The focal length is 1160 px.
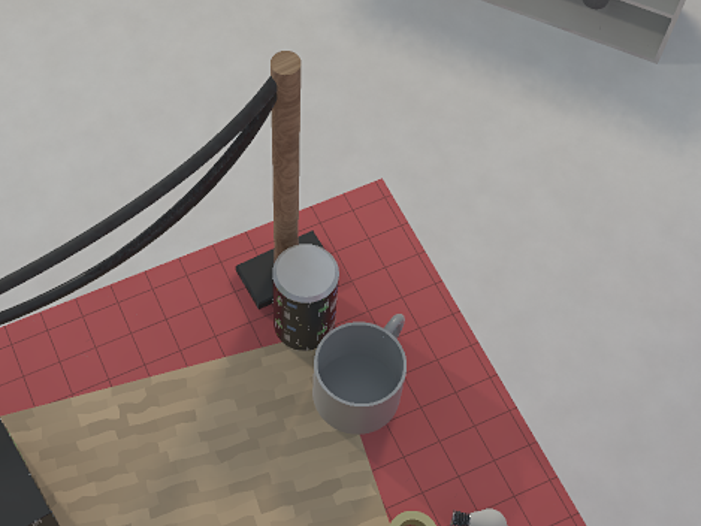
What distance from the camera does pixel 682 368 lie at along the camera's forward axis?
2.218 meters

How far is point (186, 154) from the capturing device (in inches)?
94.42

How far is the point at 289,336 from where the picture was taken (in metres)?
1.208

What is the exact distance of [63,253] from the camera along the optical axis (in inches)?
39.60

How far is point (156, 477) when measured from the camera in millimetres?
1158

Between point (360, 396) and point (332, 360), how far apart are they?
0.163ft

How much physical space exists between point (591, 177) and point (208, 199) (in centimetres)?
78.4

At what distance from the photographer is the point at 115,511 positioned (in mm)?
1139

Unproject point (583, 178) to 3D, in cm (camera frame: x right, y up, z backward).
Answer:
(47.5, 17.3, -241.4)

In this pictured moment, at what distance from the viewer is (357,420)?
1158 mm

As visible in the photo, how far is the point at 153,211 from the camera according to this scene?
2.328 meters

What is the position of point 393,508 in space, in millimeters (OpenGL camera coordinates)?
(43, -245, -1157)
